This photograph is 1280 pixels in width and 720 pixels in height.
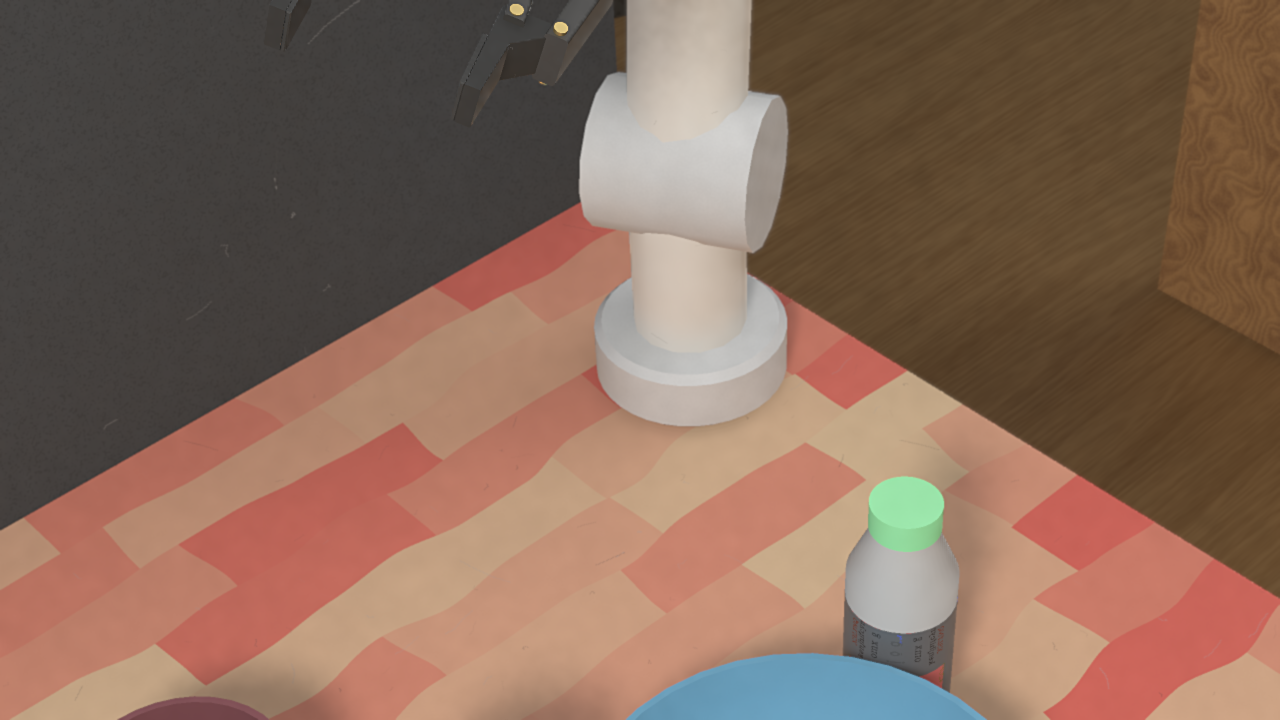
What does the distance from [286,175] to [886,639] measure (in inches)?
15.63

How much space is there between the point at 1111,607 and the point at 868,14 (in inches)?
90.17

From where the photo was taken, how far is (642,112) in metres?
1.00

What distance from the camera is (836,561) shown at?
100.7cm

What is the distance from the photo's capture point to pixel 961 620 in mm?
975

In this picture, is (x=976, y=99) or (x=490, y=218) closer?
(x=490, y=218)

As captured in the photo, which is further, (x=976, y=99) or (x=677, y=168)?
(x=976, y=99)

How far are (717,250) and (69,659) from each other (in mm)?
360

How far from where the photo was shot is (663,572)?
1.01 metres

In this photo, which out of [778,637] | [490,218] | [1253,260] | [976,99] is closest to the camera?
[778,637]

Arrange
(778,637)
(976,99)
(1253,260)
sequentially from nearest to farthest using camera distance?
(778,637), (1253,260), (976,99)

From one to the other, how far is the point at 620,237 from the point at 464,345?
123 millimetres

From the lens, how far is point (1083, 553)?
3.295 ft

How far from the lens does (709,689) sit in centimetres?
87.5

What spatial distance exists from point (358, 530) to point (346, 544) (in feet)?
0.04

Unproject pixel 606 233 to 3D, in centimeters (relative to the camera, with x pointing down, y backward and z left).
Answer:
(-7.2, -121.0, 1.9)

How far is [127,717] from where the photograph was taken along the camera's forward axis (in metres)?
0.84

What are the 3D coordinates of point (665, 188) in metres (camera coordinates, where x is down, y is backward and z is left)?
(-0.081, -1.000, -0.012)

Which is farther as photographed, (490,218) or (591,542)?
(490,218)

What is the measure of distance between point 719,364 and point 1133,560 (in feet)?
0.73

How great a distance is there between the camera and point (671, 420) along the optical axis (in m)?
1.08

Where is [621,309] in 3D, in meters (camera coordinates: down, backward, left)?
(-0.026, -1.102, 0.010)

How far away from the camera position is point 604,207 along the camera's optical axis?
101.9 cm
